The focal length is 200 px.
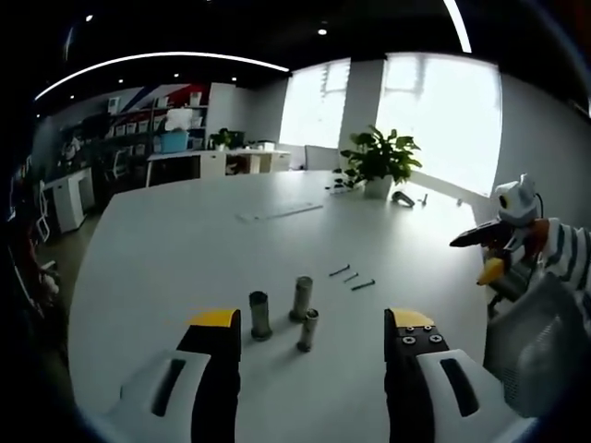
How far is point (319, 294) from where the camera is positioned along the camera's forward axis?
0.934ft

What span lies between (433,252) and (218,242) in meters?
0.537

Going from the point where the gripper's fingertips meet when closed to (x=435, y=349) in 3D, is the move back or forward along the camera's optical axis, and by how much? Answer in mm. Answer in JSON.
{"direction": "back", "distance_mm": 56}

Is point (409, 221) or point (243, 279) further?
point (409, 221)

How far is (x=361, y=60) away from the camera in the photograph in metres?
2.228

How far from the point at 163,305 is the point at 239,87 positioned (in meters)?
5.870

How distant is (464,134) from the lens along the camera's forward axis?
1.596 metres

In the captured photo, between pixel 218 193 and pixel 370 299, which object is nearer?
pixel 370 299

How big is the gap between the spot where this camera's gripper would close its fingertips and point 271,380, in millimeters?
113

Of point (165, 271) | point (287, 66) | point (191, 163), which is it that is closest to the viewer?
point (165, 271)

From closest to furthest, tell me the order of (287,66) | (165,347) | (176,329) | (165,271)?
(165,347), (176,329), (165,271), (287,66)

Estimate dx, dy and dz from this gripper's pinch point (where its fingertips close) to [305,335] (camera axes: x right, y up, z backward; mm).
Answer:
(-8, -56, -66)

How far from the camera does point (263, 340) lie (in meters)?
0.197

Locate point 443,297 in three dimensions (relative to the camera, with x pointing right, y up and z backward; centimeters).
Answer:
(25.5, -13.7, -29.0)

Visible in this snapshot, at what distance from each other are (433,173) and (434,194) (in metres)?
0.802

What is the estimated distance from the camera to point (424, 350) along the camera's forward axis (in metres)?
0.061

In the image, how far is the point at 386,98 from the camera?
7.303 ft

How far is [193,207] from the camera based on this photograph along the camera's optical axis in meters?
0.527

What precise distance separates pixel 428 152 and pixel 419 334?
262.5 cm

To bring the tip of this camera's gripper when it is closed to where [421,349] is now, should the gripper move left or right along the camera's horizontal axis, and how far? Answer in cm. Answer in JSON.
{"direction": "right", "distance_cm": 4.5}

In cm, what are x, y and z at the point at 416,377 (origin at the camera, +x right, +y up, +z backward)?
(3.8, -5.5, -4.7)

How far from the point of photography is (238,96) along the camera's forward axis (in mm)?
4307

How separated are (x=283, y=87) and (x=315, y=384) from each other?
4923mm

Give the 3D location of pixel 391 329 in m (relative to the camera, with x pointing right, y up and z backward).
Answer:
(0.043, -0.055, -0.086)

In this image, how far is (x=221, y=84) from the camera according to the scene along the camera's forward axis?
3825 millimetres

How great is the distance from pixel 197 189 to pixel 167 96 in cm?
506.0

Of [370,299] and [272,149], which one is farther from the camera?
[272,149]
